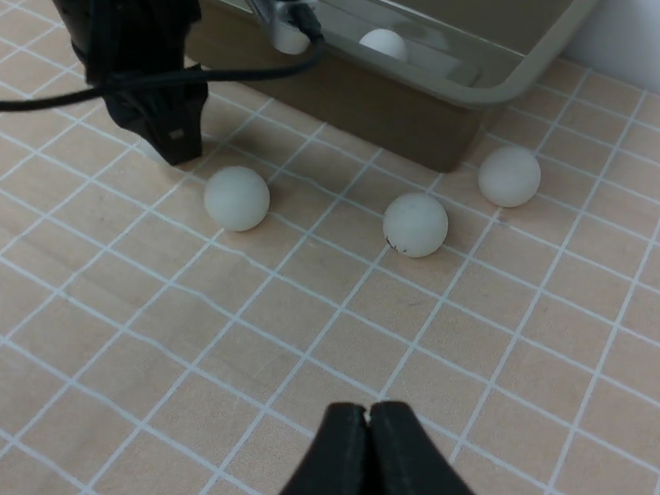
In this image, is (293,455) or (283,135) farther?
(283,135)

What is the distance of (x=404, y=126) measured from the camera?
0.475 m

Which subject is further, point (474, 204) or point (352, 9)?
point (352, 9)

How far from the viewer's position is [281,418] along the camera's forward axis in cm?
36.9

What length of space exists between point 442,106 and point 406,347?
5.82 inches

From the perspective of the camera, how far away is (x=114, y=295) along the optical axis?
0.416 meters

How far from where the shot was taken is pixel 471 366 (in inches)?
15.56

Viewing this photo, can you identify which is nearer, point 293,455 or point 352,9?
point 293,455

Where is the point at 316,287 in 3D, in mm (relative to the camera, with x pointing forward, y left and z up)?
(428, 8, -24)

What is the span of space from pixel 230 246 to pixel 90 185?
107mm

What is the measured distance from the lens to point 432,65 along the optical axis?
0.578 meters

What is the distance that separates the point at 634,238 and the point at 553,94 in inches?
6.07

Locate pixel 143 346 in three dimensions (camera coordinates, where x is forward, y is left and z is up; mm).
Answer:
(395, 103, -55)

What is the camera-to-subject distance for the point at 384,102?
1.526 feet

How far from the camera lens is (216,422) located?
366mm

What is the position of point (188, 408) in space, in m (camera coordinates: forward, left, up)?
(0.371, 0.073, -0.084)

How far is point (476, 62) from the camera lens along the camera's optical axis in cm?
58.4

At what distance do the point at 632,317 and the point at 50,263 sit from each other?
0.348m

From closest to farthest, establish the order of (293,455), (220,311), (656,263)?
1. (293,455)
2. (220,311)
3. (656,263)

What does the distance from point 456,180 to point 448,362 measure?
0.495ft

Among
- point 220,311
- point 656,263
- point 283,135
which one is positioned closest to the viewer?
point 220,311

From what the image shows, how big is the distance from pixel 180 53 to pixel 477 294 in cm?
21.9

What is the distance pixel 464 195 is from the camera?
486mm
